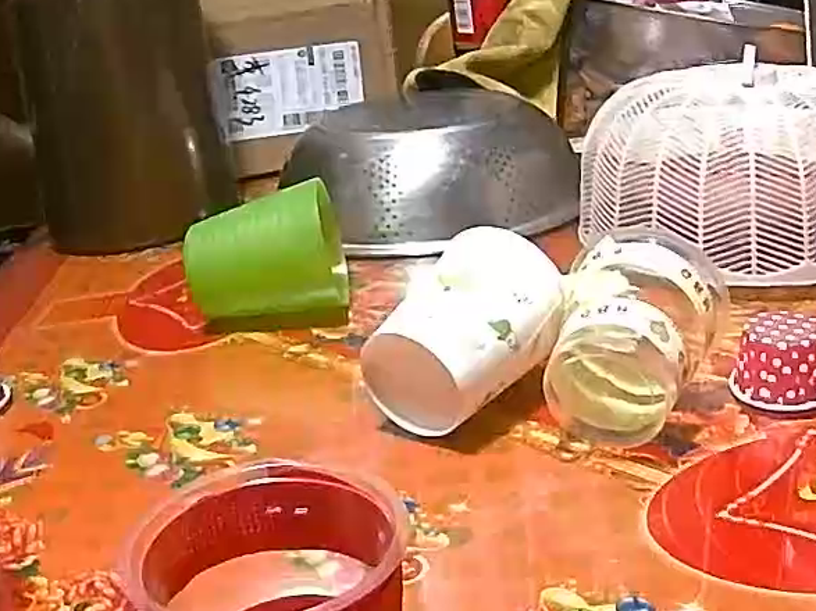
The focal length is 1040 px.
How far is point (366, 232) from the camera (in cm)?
68.7
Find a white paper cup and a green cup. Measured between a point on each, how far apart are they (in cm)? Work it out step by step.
White paper cup: pixel (476, 321), depth ≈ 43.1 cm
Green cup: pixel (267, 258), depth ≈ 56.7 cm
Offset in the image plane ≈ 10.2 cm
Depth offset = 56.7 - 43.1 = 13.6 cm
Distance = sqrt(offset in the image plane^2 + depth offset^2) = sqrt(10.2^2 + 13.6^2) = 17.0 cm
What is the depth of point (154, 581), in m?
0.27
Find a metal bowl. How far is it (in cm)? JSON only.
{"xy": [413, 171], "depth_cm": 68.5}
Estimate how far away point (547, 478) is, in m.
0.41
